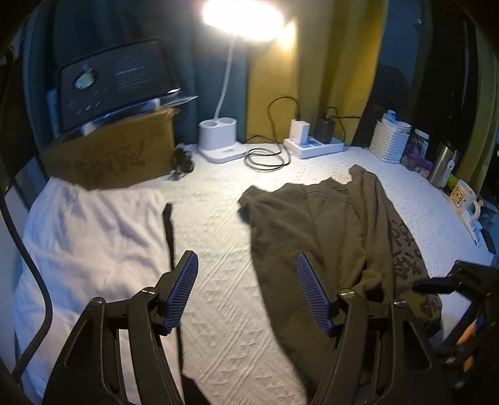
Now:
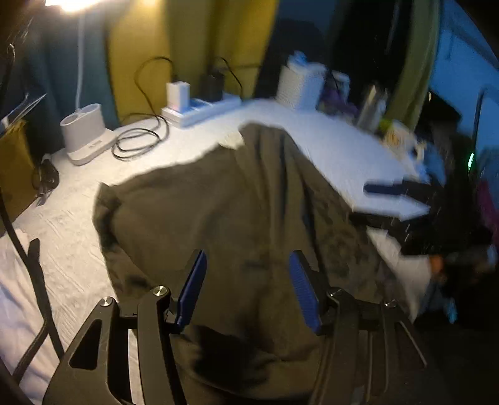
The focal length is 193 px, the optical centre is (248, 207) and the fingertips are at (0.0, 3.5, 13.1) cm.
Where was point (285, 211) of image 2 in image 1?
[376, 231]
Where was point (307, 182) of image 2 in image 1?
[389, 216]
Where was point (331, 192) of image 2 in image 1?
[403, 227]
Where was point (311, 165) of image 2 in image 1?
[392, 205]
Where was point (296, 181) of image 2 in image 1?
[383, 214]
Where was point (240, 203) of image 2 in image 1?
[346, 221]
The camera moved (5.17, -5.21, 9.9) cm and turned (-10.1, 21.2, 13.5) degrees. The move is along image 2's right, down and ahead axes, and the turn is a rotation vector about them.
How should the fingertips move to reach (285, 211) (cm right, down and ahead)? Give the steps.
Match in image 1: (376, 231)
Lens distortion: noticeable, but triangulation still works here
With the camera's turn undone = (376, 231) rotated by (10.1, -21.2, -13.5) degrees = (289, 177)
Disparity in y = 177 - 211 = -34 px
Pixels from centre = 177 - 207 = -30 px
Depth = (focal length * move down - pixels from centre * move ahead) / disparity = (193 * (-5.21) - (-30) * 9.9) / (-34) = (-1005.53 - (-297)) / (-34) = -708.53 / (-34) = 20.8 cm
Right of the camera ~ 4.2 cm
Down from the camera ~ 0.4 cm
Offset = (right, down, depth) - fingertips = (4.2, 0.4, 20.8) - (0.0, 3.5, 13.1) = (4.2, -3.1, 7.7) cm
Between the fingers? no
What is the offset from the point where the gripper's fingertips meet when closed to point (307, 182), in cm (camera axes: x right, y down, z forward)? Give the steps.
Match in image 1: (389, 216)
Lens distortion: too large to triangulate
Depth by eye ~ 25.8 cm
Right of the camera ~ 8.2 cm
Down from the camera ~ -3.5 cm
Offset = (right, down, depth) - fingertips = (8.2, -3.5, 25.8) - (0.0, 3.5, 13.1) = (8.2, -7.0, 12.7) cm
Between the fingers? no
